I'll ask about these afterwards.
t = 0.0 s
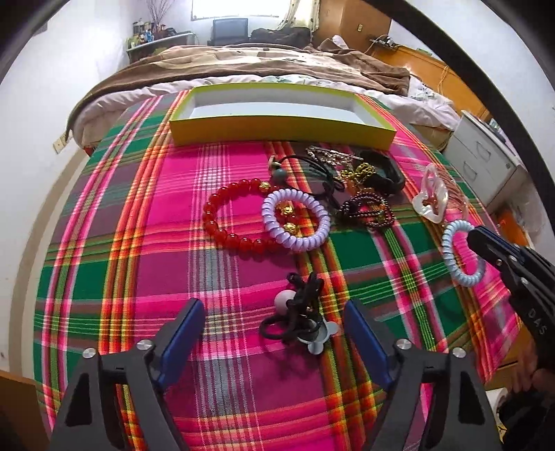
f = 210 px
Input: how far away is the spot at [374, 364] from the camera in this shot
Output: 6.9 cm
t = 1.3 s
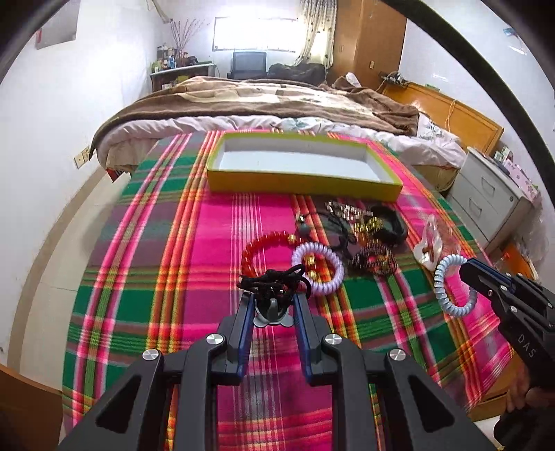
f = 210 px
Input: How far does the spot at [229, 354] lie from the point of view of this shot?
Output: 7.2 cm
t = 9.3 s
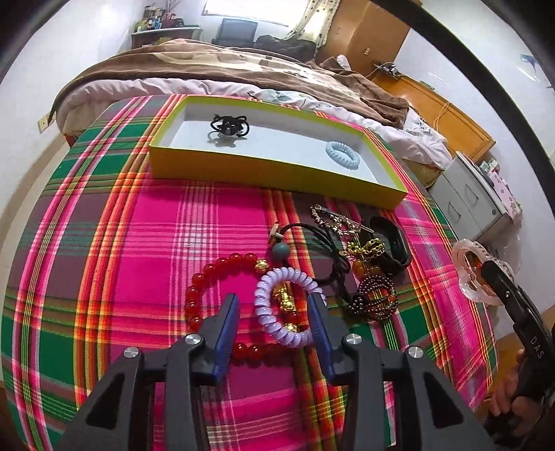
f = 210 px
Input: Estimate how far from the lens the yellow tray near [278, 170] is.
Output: 18.2 cm
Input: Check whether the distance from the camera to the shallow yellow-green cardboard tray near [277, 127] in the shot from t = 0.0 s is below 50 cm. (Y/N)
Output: Y
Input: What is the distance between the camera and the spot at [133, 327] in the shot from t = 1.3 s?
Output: 14.0 cm
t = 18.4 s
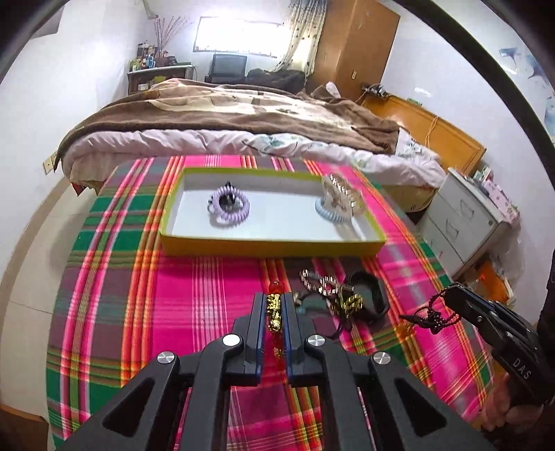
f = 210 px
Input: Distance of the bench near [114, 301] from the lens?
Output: 16.5 cm
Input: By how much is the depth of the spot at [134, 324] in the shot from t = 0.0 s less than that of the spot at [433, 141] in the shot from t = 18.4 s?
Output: 103.2 cm
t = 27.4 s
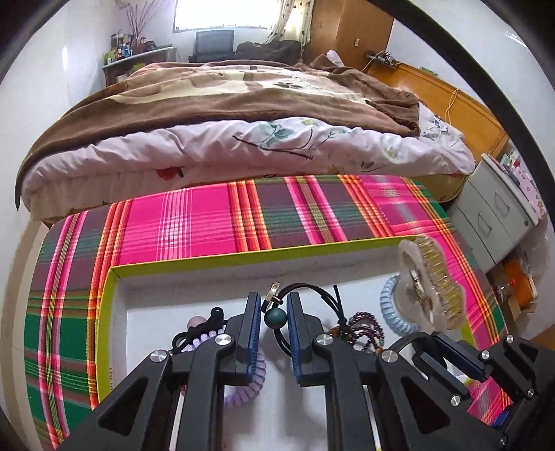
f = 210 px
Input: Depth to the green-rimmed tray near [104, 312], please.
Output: 10.2 cm
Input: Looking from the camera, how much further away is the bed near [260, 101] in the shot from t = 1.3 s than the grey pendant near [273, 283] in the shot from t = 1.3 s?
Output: 76.3 cm
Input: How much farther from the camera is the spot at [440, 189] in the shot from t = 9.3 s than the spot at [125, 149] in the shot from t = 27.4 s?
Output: 49.7 cm
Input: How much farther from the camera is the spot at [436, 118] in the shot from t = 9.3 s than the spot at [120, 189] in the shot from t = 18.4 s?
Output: 77.7 cm
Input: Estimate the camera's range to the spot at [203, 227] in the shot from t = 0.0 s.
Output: 15.3 cm
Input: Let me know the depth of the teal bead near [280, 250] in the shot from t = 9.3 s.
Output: 15.0 cm
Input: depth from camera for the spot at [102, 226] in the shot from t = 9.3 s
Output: 12.7 cm
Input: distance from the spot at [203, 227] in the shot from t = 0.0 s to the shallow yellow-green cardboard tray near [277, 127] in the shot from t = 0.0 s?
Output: 14.3 cm
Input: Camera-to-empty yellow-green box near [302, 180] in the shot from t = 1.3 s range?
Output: 26.5 cm
